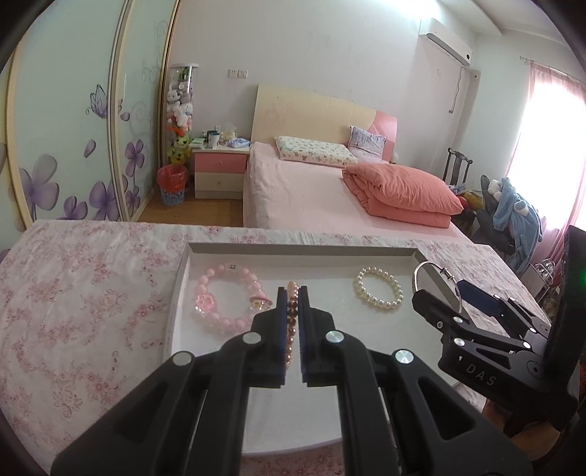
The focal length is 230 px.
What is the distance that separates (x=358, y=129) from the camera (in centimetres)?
190.0

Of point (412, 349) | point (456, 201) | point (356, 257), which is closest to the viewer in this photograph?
point (412, 349)

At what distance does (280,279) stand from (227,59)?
2082mm

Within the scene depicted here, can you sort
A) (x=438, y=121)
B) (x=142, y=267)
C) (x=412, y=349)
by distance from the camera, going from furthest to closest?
(x=438, y=121)
(x=142, y=267)
(x=412, y=349)

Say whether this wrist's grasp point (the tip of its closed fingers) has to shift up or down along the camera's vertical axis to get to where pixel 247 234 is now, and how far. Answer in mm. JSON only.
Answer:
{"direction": "up", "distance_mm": 42}

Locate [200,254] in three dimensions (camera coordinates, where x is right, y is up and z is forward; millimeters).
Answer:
(-104, -17, 241)

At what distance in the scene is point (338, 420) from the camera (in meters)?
0.136

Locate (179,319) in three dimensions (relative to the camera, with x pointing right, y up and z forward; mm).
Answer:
(-103, -73, 179)

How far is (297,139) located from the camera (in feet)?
6.072

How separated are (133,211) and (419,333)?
1798 millimetres

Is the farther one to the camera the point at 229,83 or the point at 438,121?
the point at 438,121

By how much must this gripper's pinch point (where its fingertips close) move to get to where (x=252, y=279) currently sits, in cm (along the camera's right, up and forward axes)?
(-4.2, -0.9, 10.7)

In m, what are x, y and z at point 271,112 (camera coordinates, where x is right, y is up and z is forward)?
(-0.181, 1.124, 1.767)

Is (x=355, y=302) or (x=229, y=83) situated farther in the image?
(x=229, y=83)

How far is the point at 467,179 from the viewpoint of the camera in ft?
7.052

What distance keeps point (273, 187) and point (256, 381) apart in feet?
3.960

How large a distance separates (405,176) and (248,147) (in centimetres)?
124.9

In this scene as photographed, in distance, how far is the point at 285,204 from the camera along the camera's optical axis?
3.530ft

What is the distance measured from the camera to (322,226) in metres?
0.985

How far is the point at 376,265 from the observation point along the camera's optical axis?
30.0cm

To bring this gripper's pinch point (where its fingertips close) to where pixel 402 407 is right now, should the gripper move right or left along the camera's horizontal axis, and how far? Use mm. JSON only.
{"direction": "right", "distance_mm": 32}

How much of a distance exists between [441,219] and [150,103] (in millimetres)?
2305

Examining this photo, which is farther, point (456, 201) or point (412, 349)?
point (456, 201)

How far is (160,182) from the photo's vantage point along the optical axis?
156.6 centimetres

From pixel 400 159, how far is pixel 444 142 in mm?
803

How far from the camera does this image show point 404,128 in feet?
6.991

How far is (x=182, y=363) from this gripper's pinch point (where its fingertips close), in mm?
81
